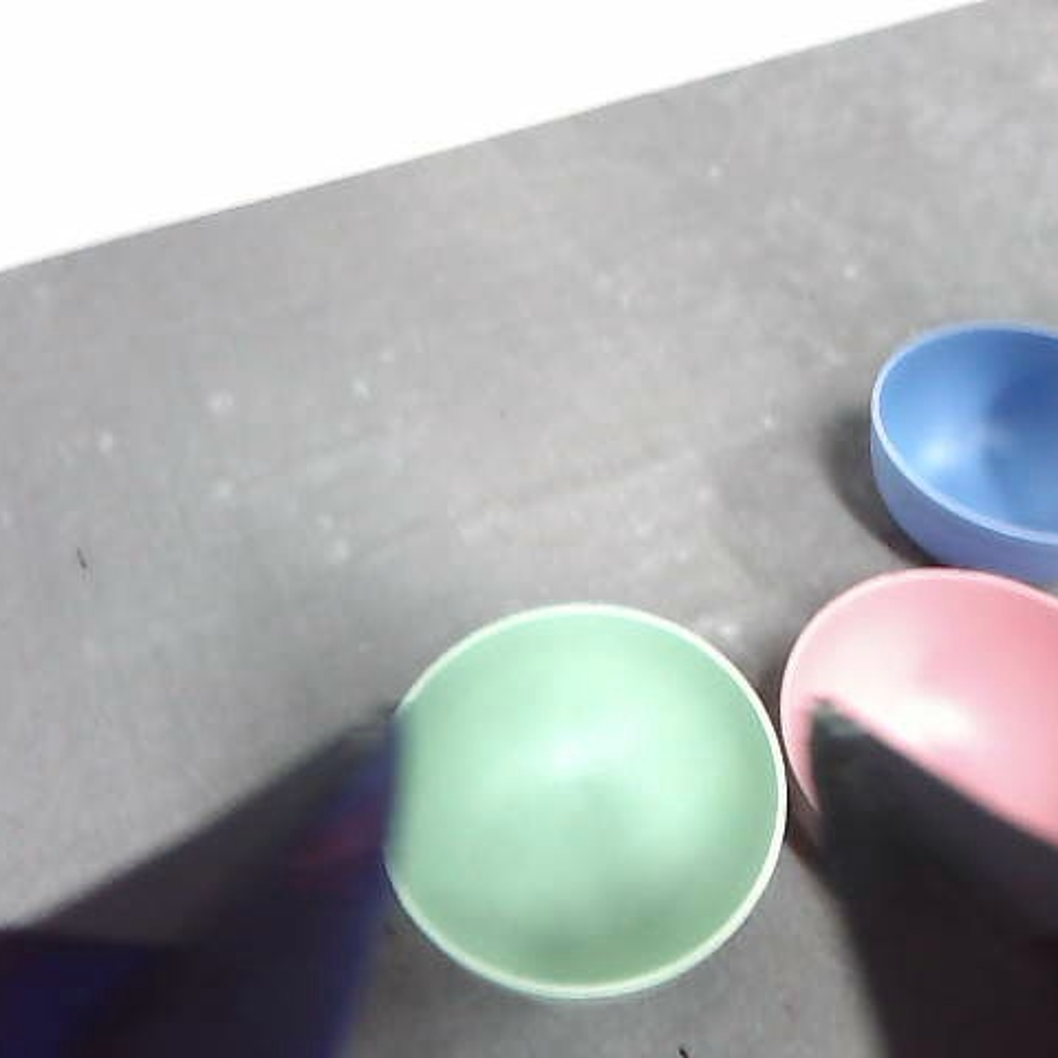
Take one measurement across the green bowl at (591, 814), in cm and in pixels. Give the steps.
Real size ≈ 15.2 cm
Edge pixels: (575, 996), (603, 607)
Apparent size = √((603 − 575)² + (996 − 607)²) = 390 px
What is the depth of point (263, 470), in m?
0.58
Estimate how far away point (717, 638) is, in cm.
50.0
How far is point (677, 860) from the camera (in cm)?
40.6
